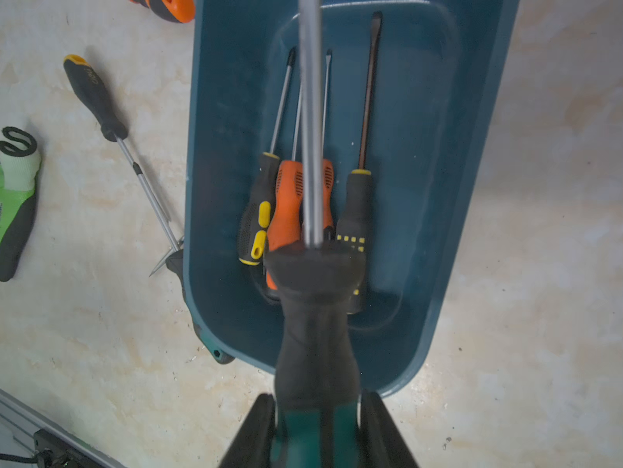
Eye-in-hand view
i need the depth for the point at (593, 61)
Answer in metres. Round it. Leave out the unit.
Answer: 0.15
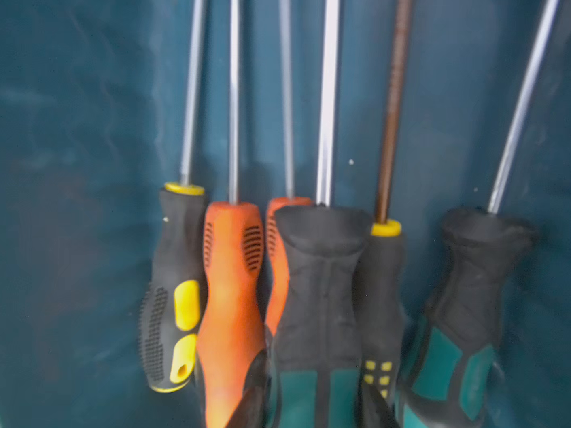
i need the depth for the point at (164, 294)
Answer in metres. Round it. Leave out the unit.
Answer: 0.11
